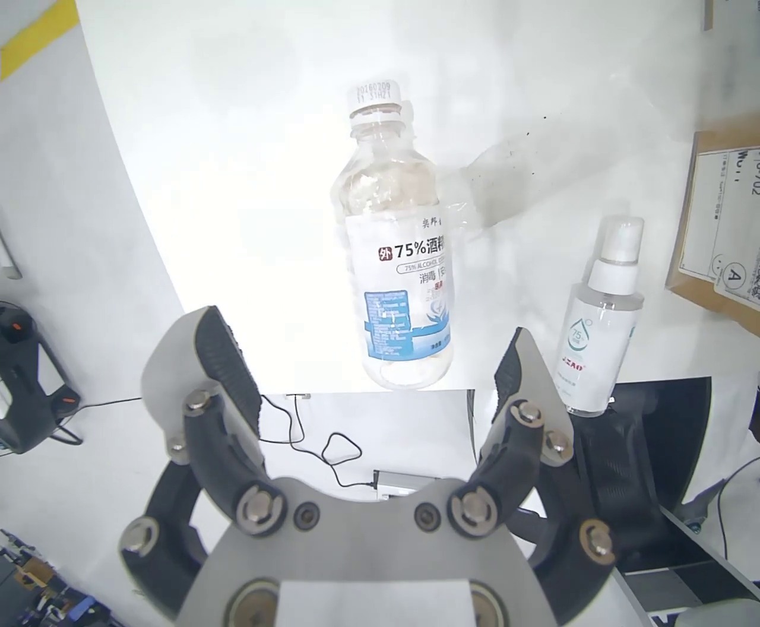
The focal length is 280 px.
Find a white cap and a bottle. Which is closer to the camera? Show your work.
White cap: pixel (616, 268), depth ≈ 17.1 cm
Bottle: pixel (389, 214), depth ≈ 14.8 cm
Depths: 14.8 < 17.1
Answer: bottle
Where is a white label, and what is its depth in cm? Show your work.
Location: (396, 249)
Edges: (392, 211), (413, 359)
Apparent span = √((413 - 392)² + (359 - 211)²) = 149 px
Real span ≈ 8.8 cm
Depth = focal length × real span / apparent span = 280 × 8.8 / 149 = 16.5 cm
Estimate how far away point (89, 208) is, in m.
0.90
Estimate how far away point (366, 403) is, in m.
1.07
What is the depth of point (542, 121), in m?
0.17
